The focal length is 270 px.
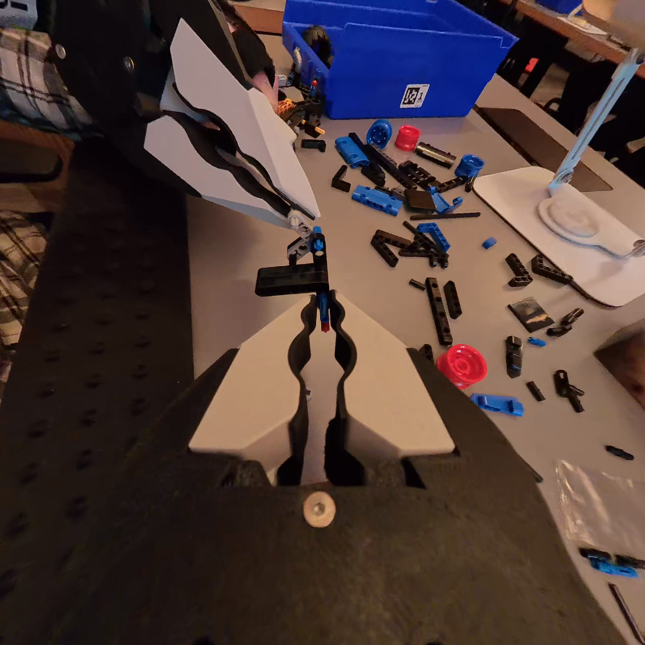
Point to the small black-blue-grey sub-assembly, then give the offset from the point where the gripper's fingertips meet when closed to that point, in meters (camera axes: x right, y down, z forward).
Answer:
(307, 268), offset (-0.009, -0.014, -0.006)

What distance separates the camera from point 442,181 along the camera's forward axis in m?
0.363

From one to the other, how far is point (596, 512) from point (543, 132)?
606mm

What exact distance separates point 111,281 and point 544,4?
2.594 metres

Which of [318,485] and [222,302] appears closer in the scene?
[318,485]

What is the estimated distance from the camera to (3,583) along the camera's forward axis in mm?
115

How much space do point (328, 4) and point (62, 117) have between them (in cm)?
45.3

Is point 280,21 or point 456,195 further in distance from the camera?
point 280,21

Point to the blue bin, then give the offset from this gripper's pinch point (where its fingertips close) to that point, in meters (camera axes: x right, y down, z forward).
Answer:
(394,62), offset (0.096, -0.333, 0.210)

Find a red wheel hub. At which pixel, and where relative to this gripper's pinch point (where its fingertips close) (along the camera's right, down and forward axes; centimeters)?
[460, 364], offset (10.7, 4.8, 5.7)

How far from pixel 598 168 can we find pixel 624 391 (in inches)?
16.92

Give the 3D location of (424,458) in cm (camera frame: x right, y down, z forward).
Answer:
(2.3, 3.1, 6.2)

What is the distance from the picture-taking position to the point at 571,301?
10.98 inches

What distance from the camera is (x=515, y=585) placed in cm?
4.1

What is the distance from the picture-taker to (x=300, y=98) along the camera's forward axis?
13.80 inches

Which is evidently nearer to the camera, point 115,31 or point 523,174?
point 115,31

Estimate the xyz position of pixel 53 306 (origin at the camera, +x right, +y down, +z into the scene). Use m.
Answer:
(-0.179, -0.011, 0.180)

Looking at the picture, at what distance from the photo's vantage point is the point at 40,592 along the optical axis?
115 mm

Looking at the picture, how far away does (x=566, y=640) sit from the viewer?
36mm

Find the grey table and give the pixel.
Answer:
[244,331]

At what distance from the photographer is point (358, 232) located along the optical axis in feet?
0.947
